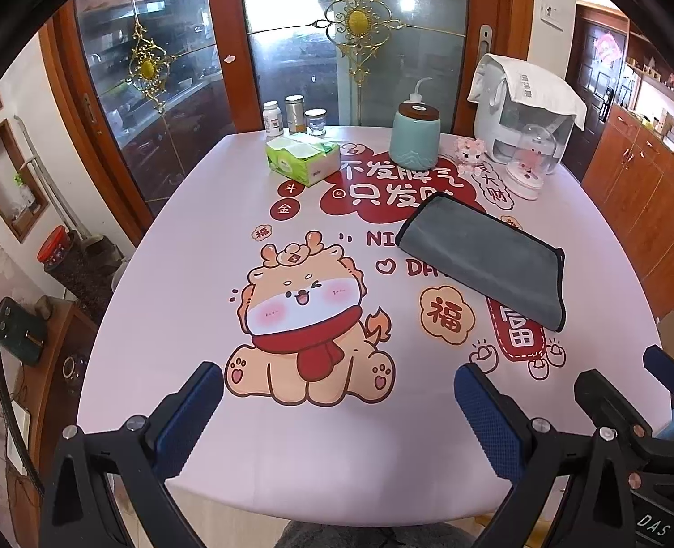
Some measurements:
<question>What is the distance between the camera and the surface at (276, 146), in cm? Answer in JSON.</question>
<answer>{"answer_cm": 52}</answer>
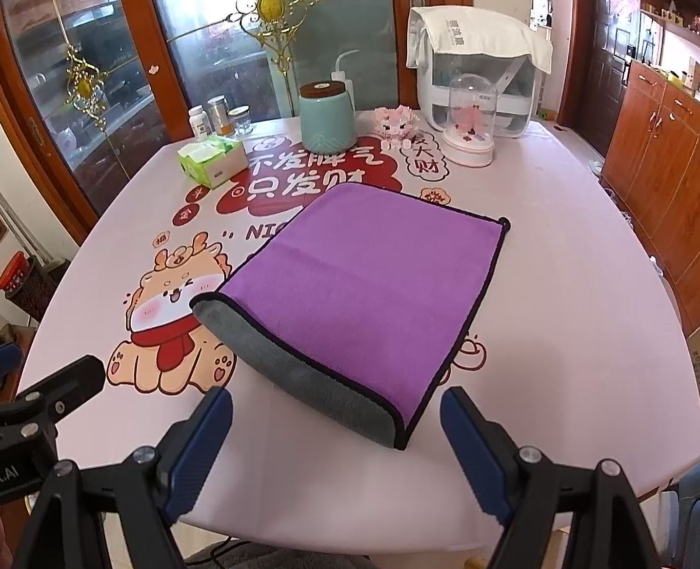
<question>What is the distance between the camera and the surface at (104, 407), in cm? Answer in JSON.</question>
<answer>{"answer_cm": 29}</answer>
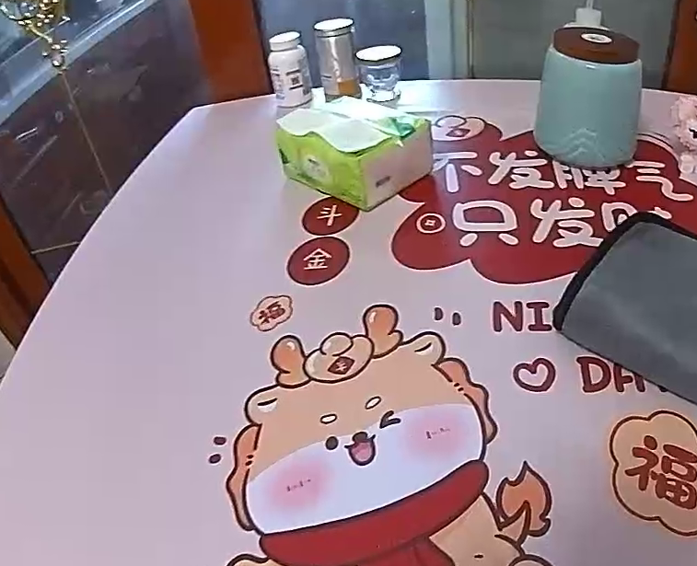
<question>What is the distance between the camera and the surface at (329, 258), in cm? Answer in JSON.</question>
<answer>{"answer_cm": 51}</answer>
